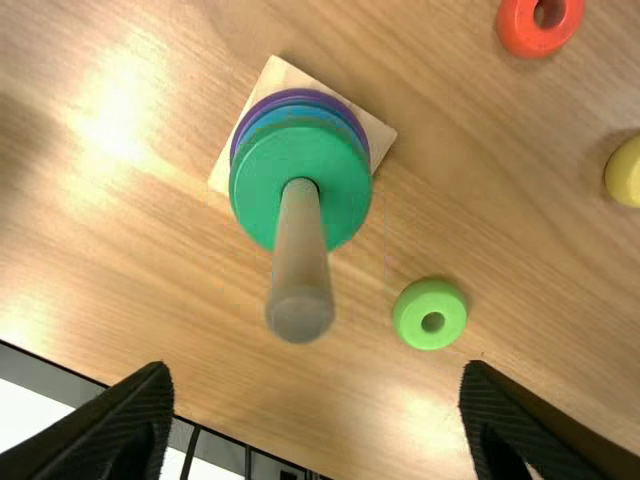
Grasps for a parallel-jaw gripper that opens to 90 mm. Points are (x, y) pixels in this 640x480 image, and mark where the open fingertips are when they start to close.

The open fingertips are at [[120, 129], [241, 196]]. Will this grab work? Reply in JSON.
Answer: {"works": false, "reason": "finger_hits_object"}

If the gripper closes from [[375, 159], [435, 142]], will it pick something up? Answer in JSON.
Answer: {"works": false, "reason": "finger_hits_object"}

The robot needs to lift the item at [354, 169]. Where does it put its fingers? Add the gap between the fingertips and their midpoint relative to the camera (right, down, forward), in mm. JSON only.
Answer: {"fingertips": [[193, 184], [413, 275]], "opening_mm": 61, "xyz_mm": [-1, -2, 99]}

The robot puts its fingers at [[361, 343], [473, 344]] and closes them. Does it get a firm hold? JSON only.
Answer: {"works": false, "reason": "slips"}

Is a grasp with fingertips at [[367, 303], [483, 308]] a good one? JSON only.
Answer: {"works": true}

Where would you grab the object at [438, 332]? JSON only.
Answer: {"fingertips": [[381, 332], [472, 284]]}

